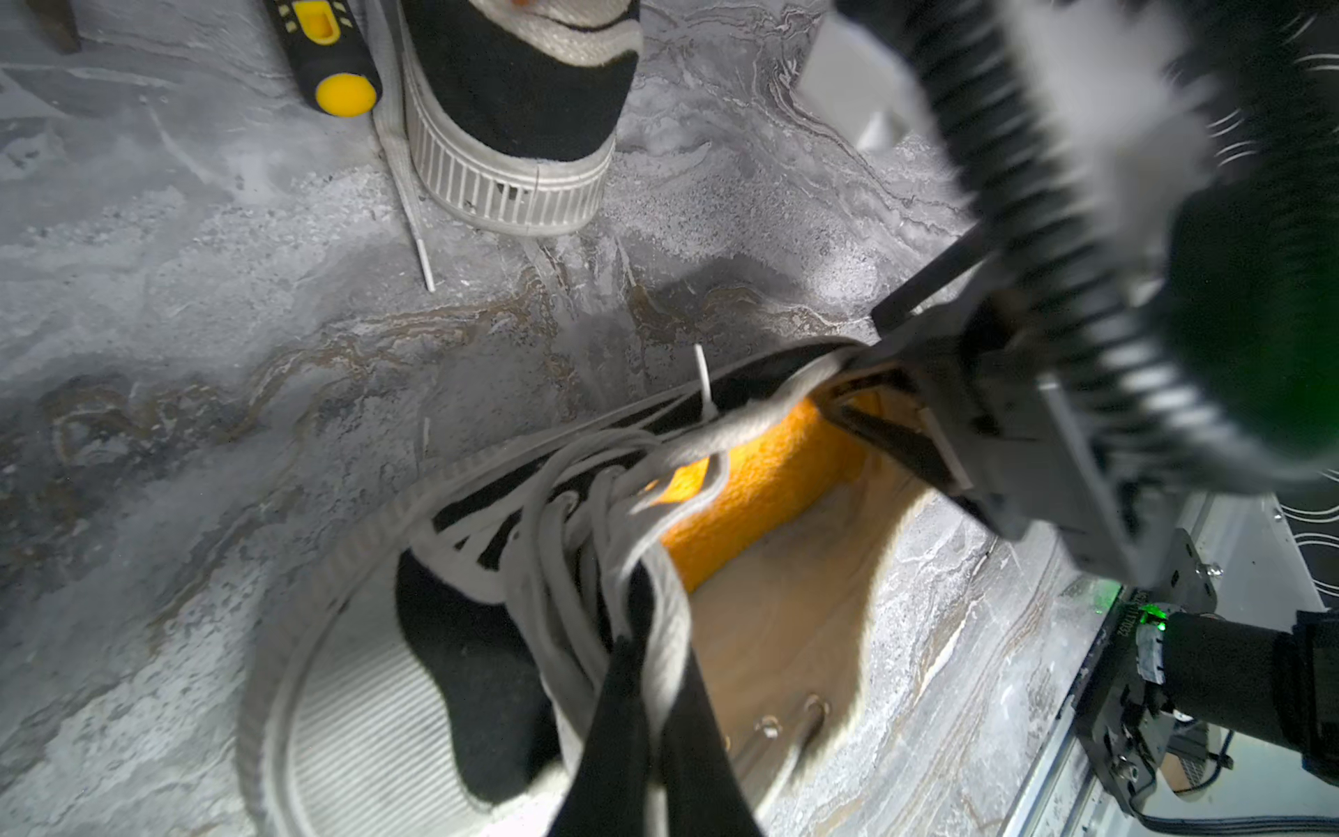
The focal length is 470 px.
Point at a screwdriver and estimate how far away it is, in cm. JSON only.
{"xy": [326, 57], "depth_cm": 15.0}
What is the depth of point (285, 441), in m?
0.15
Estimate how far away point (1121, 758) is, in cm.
29.9
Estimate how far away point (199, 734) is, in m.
0.14
